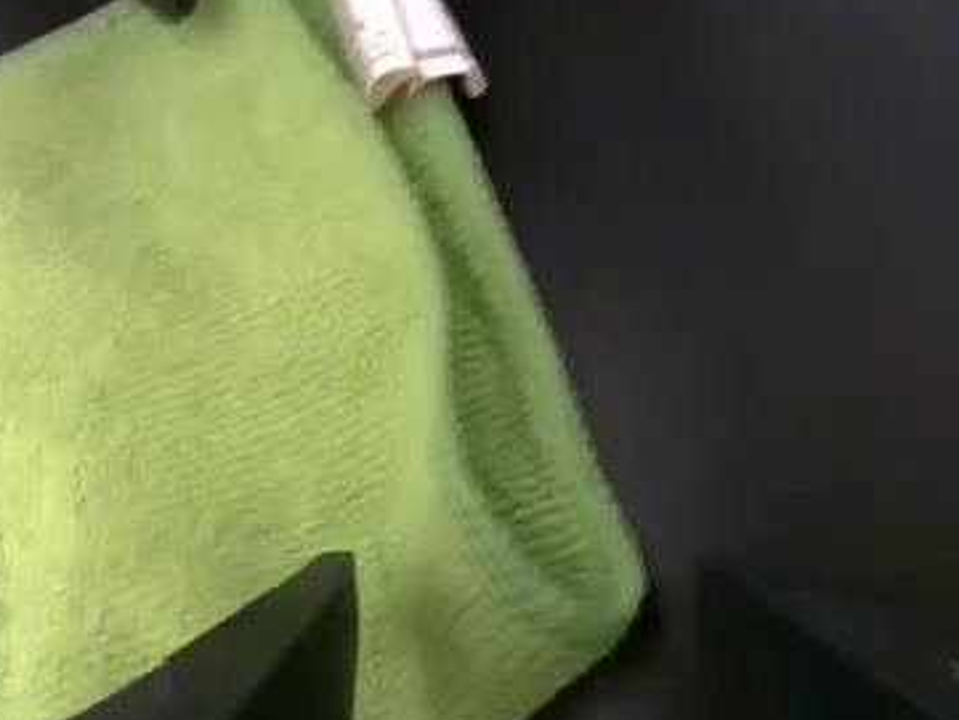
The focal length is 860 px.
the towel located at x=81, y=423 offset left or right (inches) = left: 2.6
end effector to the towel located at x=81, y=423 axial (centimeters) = 2.6
